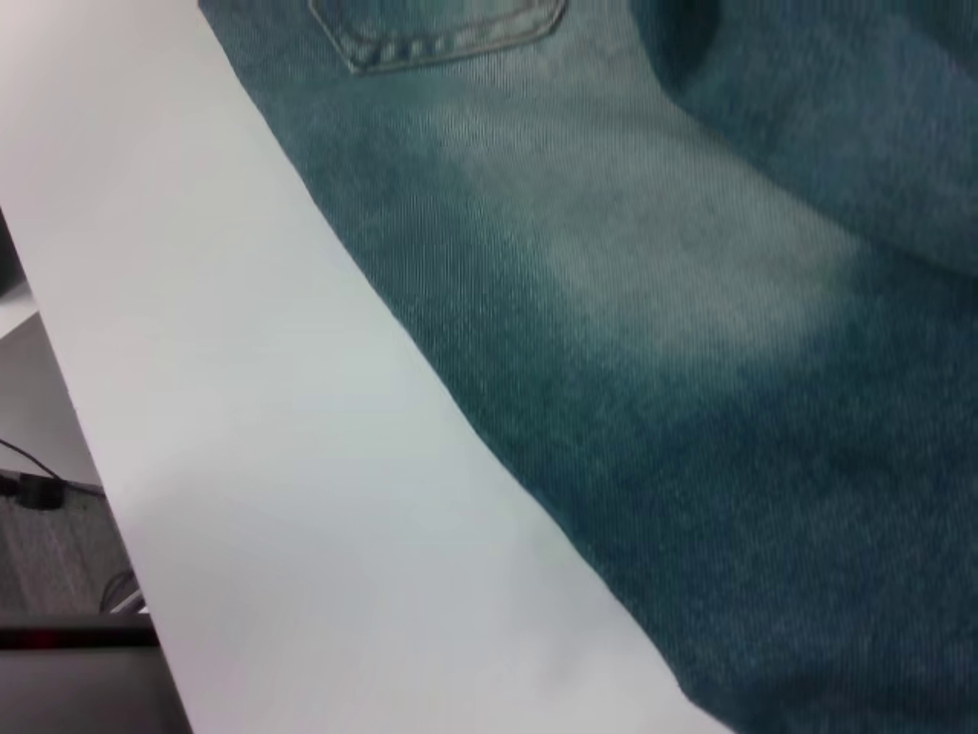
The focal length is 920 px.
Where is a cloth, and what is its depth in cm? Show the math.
Location: (725, 381)
Edge pixels: (488, 446), (797, 198)
Apparent size = sqrt((797 - 488)^2 + (446 - 198)^2) = 396 px
Real size: about 10.0 cm
Distance = focal length * real size / apparent size = 920 * 10.0 / 396 = 23.2 cm
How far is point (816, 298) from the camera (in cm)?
22.0
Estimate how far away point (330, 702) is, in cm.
25.4
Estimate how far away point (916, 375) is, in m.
0.207
